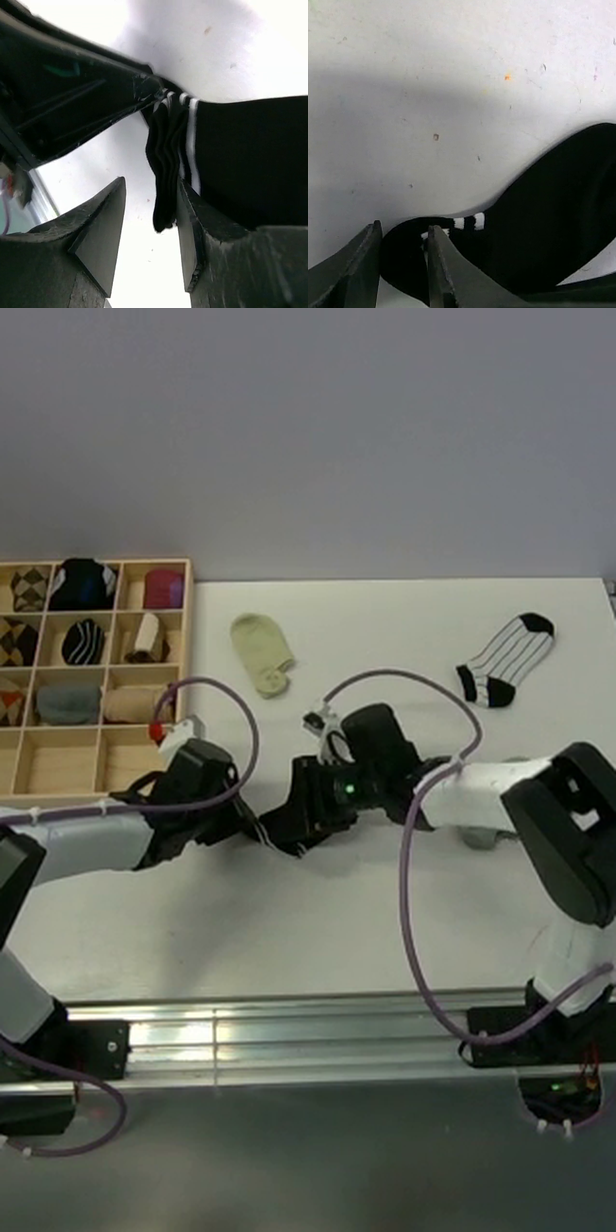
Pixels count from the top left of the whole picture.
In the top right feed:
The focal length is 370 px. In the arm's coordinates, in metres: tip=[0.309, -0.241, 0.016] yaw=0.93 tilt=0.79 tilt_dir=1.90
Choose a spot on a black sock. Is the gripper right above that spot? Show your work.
Black sock: at (570, 196)
Where the gripper would land: (394, 226)
Offset right in the picture ≈ 0.099 m
Offset up in the picture ≈ 0.001 m
Picture right, in the arm's axes = (cos(yaw), sin(yaw)) = (cos(0.93), sin(0.93)) = (0.598, 0.802)
Picture up, in the arm's axes = (-sin(yaw), cos(yaw)) = (-0.802, 0.598)
Move = offset right × picture right + offset up × picture up = 0.099 × (0.598, 0.802) + 0.001 × (-0.802, 0.598) = (0.058, 0.080) m
New position = tip + move = (0.309, -0.241) + (0.058, 0.080) = (0.367, -0.161) m
Distance to move = √(0.058² + 0.080²) = 0.099 m
Lined up (within 0.02 m)? 0.099 ≥ 0.02, so no
